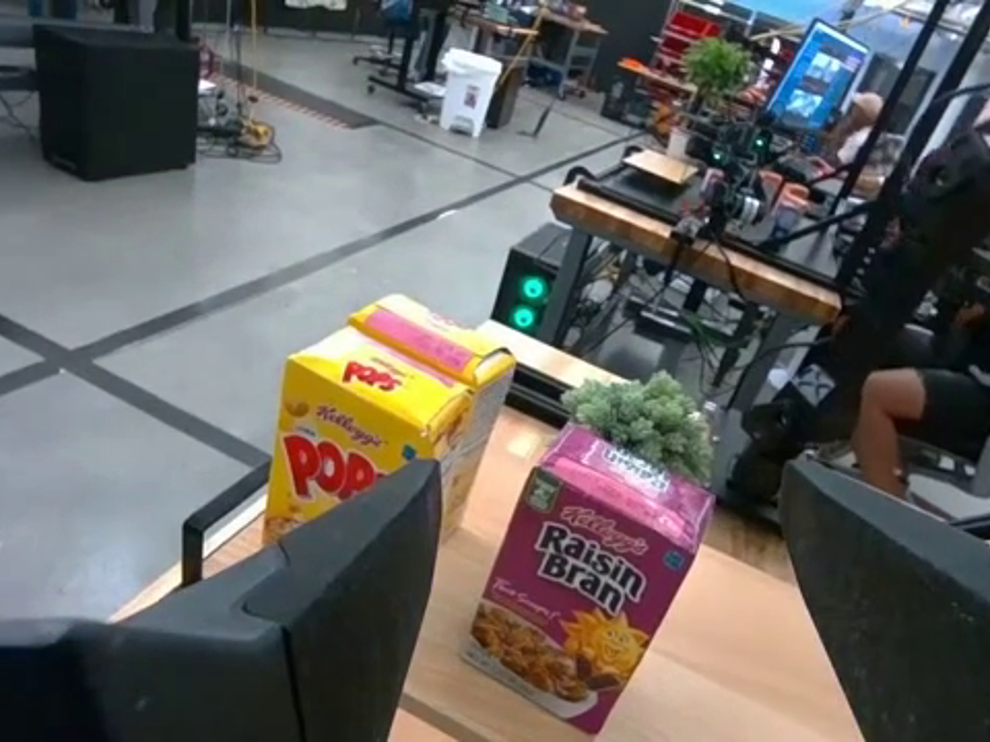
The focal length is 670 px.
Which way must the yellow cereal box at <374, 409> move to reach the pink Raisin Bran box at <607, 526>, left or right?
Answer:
right
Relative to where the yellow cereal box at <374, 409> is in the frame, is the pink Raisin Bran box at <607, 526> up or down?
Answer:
down
